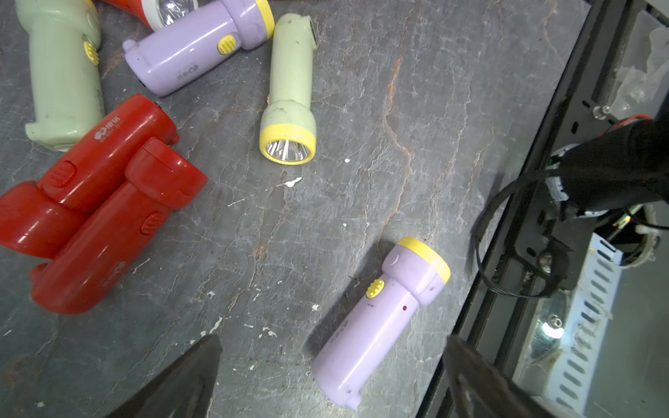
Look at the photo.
Prompt: The arm nudges the red flashlight at (73, 282) directly toward the lilac flashlight at (414, 277). In which image direction does the red flashlight at (73, 282) move, left or right?
Response: Right.

Prompt: If you guide a person sharing the camera's view toward the red flashlight at (73, 282) by clock directions, with 12 straight ahead, is it closer to 3 o'clock or 9 o'clock?
Response: 9 o'clock.

